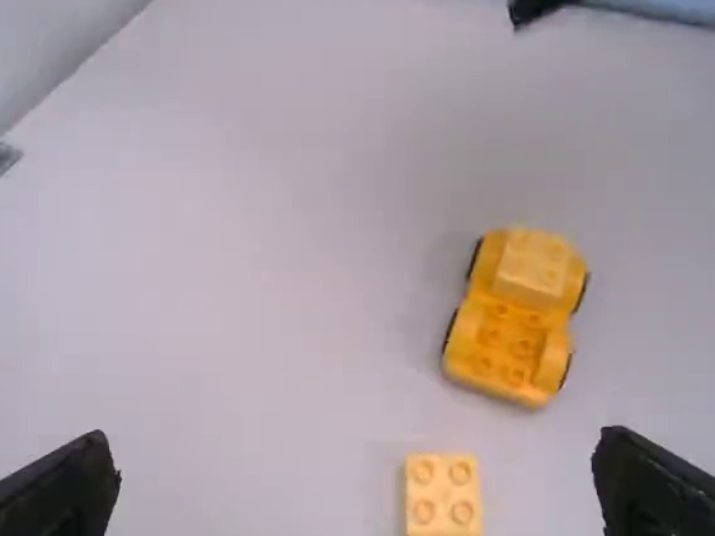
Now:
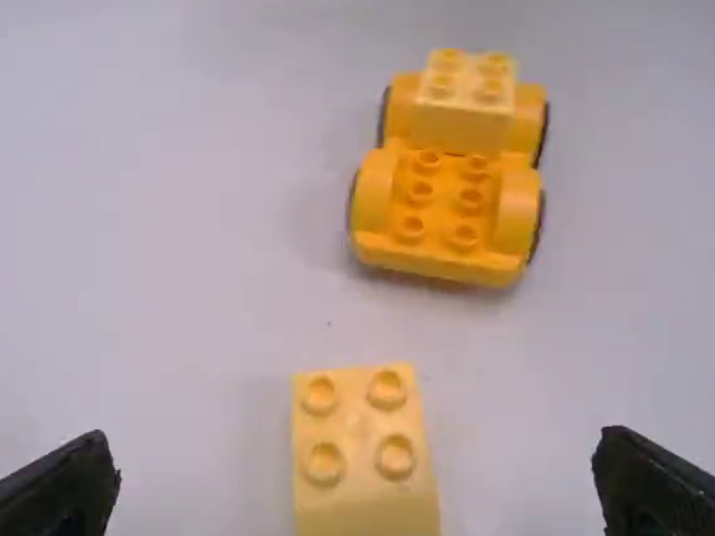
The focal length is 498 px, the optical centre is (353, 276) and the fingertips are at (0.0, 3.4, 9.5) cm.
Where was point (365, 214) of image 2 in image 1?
[455, 351]
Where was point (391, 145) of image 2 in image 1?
[477, 294]
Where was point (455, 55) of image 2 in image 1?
[528, 241]
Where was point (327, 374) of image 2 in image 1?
[428, 459]
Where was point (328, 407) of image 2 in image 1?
[428, 479]
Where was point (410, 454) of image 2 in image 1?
[471, 512]
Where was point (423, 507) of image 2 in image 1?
out of view
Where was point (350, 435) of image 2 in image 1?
[438, 497]
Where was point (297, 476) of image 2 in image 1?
[408, 515]
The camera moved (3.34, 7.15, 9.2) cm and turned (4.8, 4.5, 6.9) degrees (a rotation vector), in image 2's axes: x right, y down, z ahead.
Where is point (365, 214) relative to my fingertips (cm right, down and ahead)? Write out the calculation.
Same point in image 1: (455, 351)
Lens distortion: small
Without the rotation = (455, 351) rotated by (-4.8, -4.5, -6.9) degrees = (427, 382)
Shift in y = 382 − 214 = 168 px
Pixels from centre = 382 − 276 = 106 px
Depth = (focal length × move down − pixels from centre × move ahead) / shift = (498 × 7.15 − 106 × 9.2) / 168 = (3560.7 − 975.2) / 168 = 2585.5 / 168 = 15.4 cm
Right of the camera = (x − centre x) × depth / focal length = (365 − 353) × 15.4 / 498 = 0.4 cm
Down from the camera = (y − centre y) × depth / focal length = (214 − 276) × 15.4 / 498 = -1.9 cm
Offset = (right, down, depth) − fingertips = (0.4, -1.9, 15.4) − (0.0, 3.4, 9.5) = (0.4, -5.3, 5.9) cm
If I closed now, would that point be between the fingertips? no
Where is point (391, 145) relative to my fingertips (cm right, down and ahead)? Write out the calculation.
Same point in image 1: (477, 294)
Lens distortion: small
Without the rotation = (477, 294) rotated by (-4.8, -4.5, -6.9) degrees = (441, 323)
Shift in y = 323 − 145 = 178 px
Pixels from centre = 323 − 276 = 47 px
Depth = (focal length × move down − pixels from centre × move ahead) / shift = (498 × 7.15 − 47 × 9.2) / 178 = (3560.7 − 432.4) / 178 = 3128.3 / 178 = 17.6 cm
Right of the camera = (x − centre x) × depth / focal length = (391 − 353) × 17.6 / 498 = 1.3 cm
Down from the camera = (y − centre y) × depth / focal length = (145 − 276) × 17.6 / 498 = -4.6 cm
Offset = (right, down, depth) − fingertips = (1.3, -4.6, 17.6) − (0.0, 3.4, 9.5) = (1.3, -8.0, 8.1) cm
If I closed now, would that point be between the fingertips? no
